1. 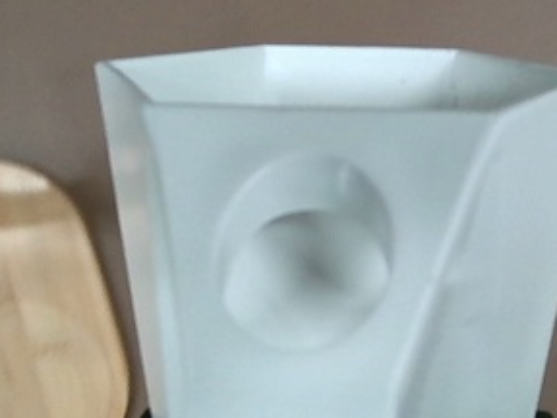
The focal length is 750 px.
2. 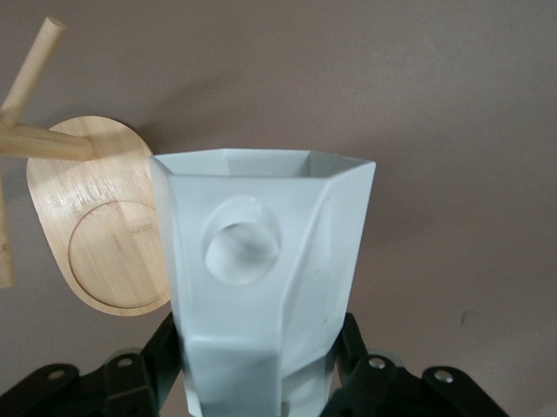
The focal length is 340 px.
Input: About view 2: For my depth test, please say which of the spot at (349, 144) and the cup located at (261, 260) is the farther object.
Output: the spot at (349, 144)
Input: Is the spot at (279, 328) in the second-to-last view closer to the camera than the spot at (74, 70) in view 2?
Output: yes
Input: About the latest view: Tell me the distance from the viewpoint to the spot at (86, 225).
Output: 0.357 m
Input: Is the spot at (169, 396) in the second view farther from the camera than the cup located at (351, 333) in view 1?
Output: yes
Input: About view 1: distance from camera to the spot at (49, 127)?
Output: 0.524 m
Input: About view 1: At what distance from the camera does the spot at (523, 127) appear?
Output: 0.093 m
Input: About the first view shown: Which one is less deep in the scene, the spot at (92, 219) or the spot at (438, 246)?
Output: the spot at (438, 246)
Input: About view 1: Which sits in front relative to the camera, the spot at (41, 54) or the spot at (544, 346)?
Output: the spot at (544, 346)
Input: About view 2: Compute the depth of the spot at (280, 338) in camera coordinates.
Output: 0.109 m
